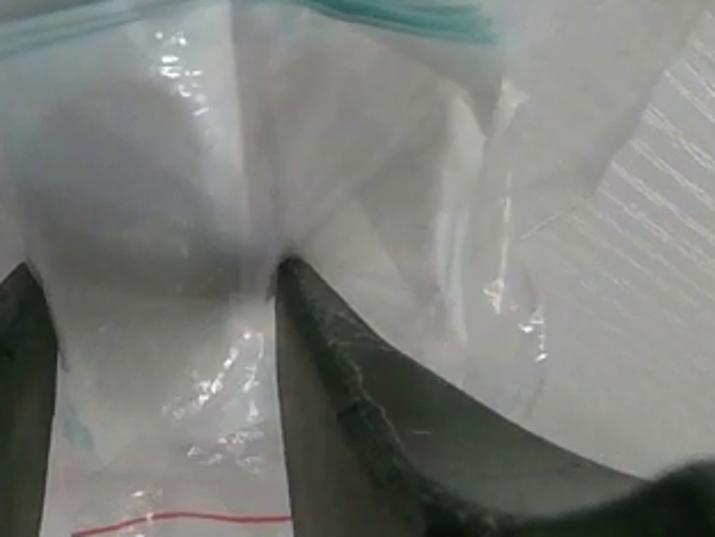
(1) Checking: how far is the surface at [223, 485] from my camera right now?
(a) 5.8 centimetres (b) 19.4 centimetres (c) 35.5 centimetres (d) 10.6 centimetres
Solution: b
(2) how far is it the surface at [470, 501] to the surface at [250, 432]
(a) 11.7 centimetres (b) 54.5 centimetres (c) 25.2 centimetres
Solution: a
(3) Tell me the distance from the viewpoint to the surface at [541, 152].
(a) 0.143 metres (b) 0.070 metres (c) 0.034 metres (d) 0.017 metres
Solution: a
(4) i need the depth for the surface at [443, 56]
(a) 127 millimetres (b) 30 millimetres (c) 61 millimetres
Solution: a
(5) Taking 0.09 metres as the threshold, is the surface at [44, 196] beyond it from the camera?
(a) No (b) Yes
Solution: b
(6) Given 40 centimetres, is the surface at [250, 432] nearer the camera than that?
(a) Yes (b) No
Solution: a
